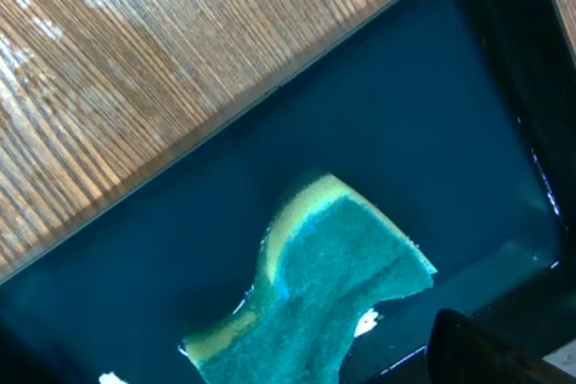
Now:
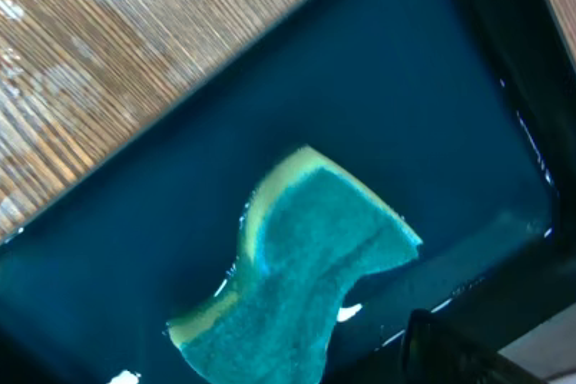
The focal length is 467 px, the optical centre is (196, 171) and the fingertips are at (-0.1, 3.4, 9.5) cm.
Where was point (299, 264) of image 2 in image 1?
[319, 289]
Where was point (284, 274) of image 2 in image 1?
[304, 298]
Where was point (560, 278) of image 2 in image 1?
[566, 311]
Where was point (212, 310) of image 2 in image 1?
[229, 329]
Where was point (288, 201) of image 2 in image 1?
[312, 228]
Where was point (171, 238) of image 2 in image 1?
[192, 258]
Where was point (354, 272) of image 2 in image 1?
[371, 299]
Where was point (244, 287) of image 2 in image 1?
[262, 308]
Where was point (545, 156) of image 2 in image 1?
[555, 192]
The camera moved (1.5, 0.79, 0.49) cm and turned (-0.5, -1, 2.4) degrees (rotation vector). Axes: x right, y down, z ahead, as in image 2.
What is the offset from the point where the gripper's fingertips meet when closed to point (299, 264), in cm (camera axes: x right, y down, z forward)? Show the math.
In image 1: (319, 289)
Lens distortion: small
With the camera's turn undone = (319, 289) rotated by (0.5, 1, -2.4) degrees = (332, 280)
Parallax in x = 332 − 299 = 33 px
Pixels from centre = 332 − 196 = 136 px
Depth = (focal length × move right − pixels from centre × move ahead) / parallax = (467 × 1.5 − 136 × 0.49) / 33 = (700.5 − 66.64) / 33 = 633.86 / 33 = 19.2 cm
Right of the camera = (x − centre x) × depth / focal length = (299 − 196) × 19.2 / 467 = 4.2 cm
Down from the camera = (y − centre y) × depth / focal length = (264 − 171) × 19.2 / 467 = 3.8 cm
From the fingertips = (right, down, depth) − fingertips = (4.2, 3.8, 19.2) − (-0.1, 3.4, 9.5) = (4.3, 0.4, 9.7) cm
Is that point where the fingertips would close? no
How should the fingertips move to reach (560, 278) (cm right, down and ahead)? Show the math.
In image 1: (566, 311)
Lens distortion: small
With the camera's turn undone = (566, 311) rotated by (0.5, 1, -2.4) degrees = (584, 293)
Parallax in x = 584 − 560 = 24 px
Pixels from centre = 584 − 196 = 388 px
Depth = (focal length × move right − pixels from centre × move ahead) / parallax = (467 × 1.5 − 388 × 0.49) / 24 = (700.5 − 190.12) / 24 = 510.38 / 24 = 21.3 cm
Right of the camera ≈ 16.9 cm
Down from the camera ≈ 4.9 cm
From the fingertips = (right, down, depth) − fingertips = (16.9, 4.9, 21.3) − (-0.1, 3.4, 9.5) = (17.0, 1.5, 11.8) cm
Is that point where the fingertips would close? no
